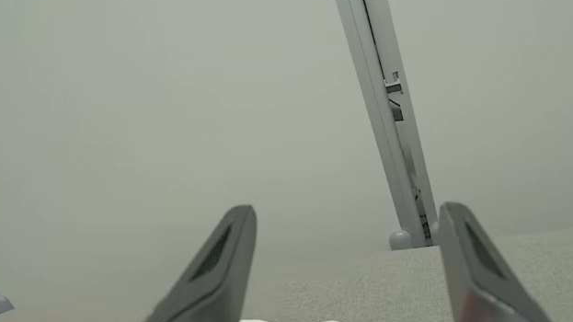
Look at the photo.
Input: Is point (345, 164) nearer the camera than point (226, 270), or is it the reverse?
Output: It's point (226, 270).
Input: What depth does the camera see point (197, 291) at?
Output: 8.9 centimetres, roughly.
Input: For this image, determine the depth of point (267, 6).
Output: It's 67.2 centimetres away.
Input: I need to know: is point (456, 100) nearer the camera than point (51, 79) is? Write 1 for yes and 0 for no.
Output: 1
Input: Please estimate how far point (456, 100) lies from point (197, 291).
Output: roughly 62.7 centimetres
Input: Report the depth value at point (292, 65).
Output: Maybe 69.5 centimetres.
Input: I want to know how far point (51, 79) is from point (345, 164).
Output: roughly 52.8 centimetres
